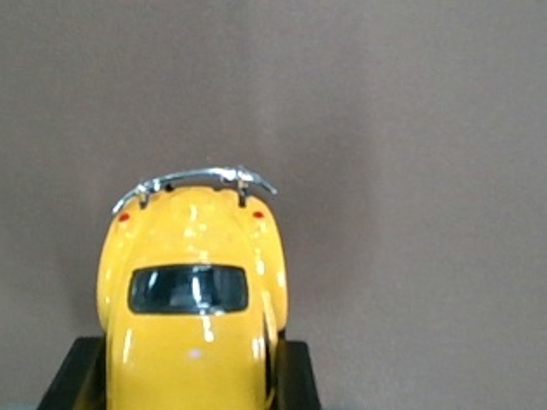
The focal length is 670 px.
[request] Which sits further from the lens, the spot at pixel (139, 85) or the car seen at (191, 367)?
[reply] The spot at pixel (139, 85) is the more distant one.
[request] For the log: distance between the spot at pixel (546, 152) and the car seen at (191, 367)? No need to be exact.
[reply] Roughly 107 millimetres.
[request] what is distance between the spot at pixel (72, 120) and the spot at pixel (445, 257)
No need to be exact.
[reply] The distance is about 104 millimetres.
[request] From where this photo was taken, how far away is the spot at pixel (478, 238)? No need to be exact.
[reply] Its depth is about 181 millimetres.
[request] How far into the scene is the spot at pixel (72, 120), counting from the camera? No need to be exact.
[reply] I'd say 170 millimetres.
[request] how far the spot at pixel (488, 315) from the spot at pixel (139, 85)
No need to be exact.
[reply] Looks like 110 millimetres.
[request] In this picture, how far from the camera is the spot at pixel (445, 257)? No need to be exact.
[reply] Its depth is about 181 millimetres.
